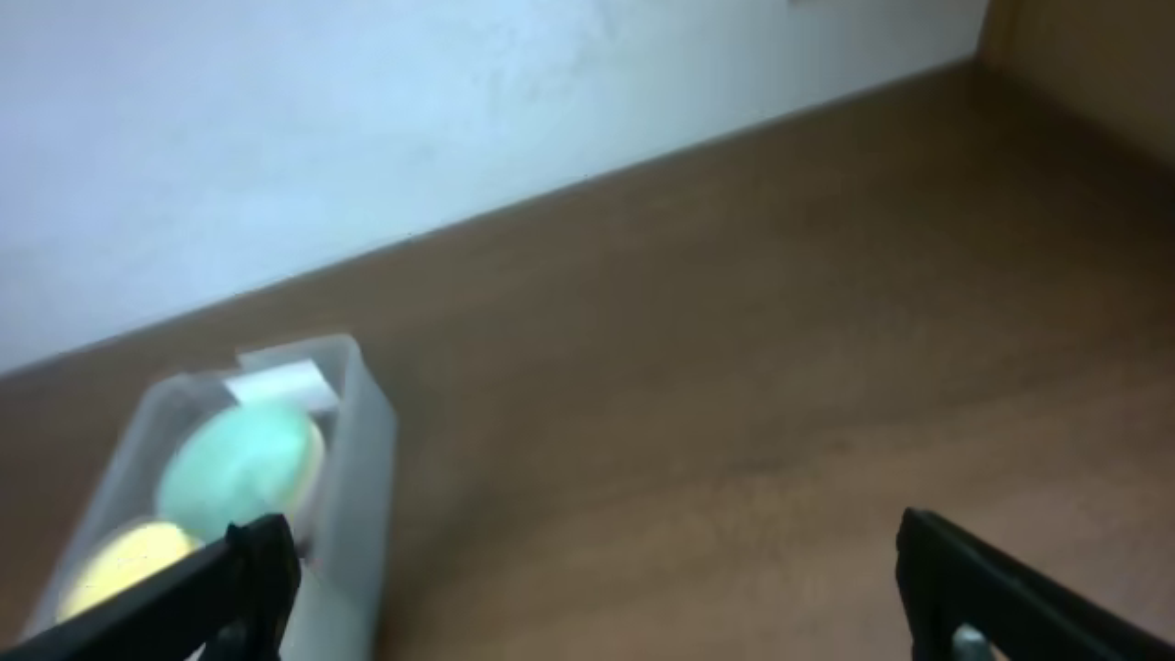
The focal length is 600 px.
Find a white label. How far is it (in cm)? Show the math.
Location: (290, 382)
Opposite edges: (239, 400), (327, 382)
Size in pixels = √((327 − 239)² + (400 − 382)²) = 90 px
Actual size ≈ 7.8 cm
Depth = focal length × actual size ÷ size in pixels = 600 × 7.8 ÷ 90 = 52.0 cm
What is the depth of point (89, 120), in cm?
57.1
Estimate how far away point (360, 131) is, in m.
0.628
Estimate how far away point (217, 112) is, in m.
0.589
